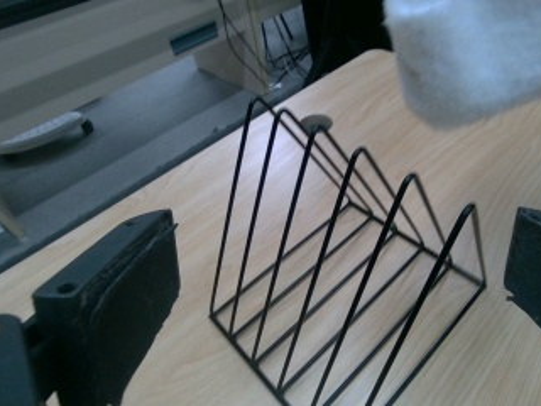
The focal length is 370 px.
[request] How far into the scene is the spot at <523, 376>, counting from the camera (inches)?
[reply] approximately 10.1 inches
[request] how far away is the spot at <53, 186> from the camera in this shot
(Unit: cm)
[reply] approximately 152.2 centimetres
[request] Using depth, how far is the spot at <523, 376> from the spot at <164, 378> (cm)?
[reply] approximately 27.9 centimetres
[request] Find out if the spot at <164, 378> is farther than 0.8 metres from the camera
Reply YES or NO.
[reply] NO
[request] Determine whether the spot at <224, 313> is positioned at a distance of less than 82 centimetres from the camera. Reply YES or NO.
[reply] YES
